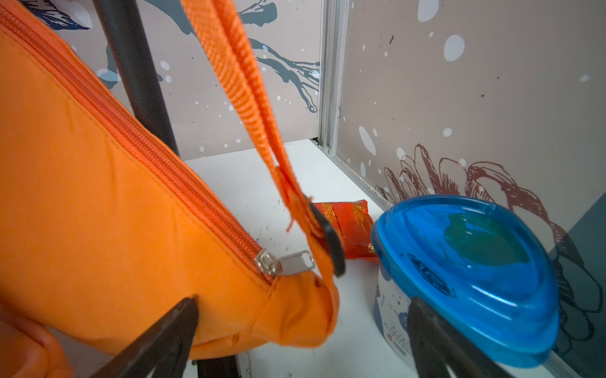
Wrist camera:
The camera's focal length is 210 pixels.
What's the depth to the red packet, in mm? Number only.
268

From the tips of the fingers, how far forward along the approach axis is the blue-lidded cup, in mm? Number only.
47

Check whether the blue-lidded cup lies right of the TCP. True or false?
true

Do we move right or left to line up with the red packet?
right

